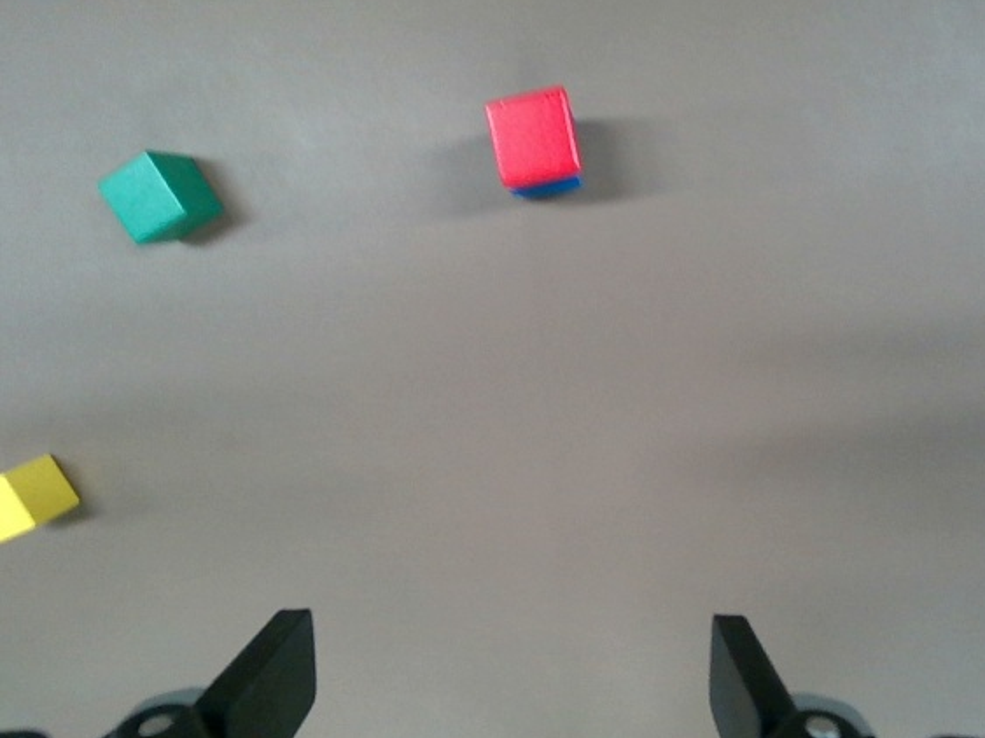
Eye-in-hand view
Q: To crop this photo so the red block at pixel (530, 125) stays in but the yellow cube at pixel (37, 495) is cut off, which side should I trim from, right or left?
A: left
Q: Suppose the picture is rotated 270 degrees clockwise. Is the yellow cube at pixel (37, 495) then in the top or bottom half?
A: bottom
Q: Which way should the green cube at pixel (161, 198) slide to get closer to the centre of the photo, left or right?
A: right
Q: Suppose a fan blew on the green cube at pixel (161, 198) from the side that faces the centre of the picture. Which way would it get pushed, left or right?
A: left
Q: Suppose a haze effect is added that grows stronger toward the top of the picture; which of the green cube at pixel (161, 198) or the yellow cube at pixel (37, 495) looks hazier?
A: the green cube
